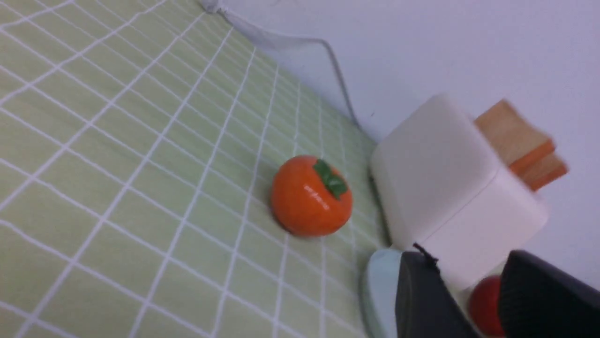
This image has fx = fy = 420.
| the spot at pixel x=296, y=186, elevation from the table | 4.3 cm |
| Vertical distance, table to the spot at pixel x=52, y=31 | 0.0 cm |
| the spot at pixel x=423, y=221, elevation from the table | 6.2 cm |
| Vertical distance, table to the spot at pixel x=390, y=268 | 0.0 cm |
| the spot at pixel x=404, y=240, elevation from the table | 2.8 cm |
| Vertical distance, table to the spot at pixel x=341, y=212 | 4.7 cm |
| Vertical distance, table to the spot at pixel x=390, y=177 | 4.4 cm |
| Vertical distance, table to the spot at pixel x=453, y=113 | 16.2 cm |
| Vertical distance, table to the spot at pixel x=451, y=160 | 12.7 cm |
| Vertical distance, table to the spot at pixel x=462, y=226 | 9.0 cm |
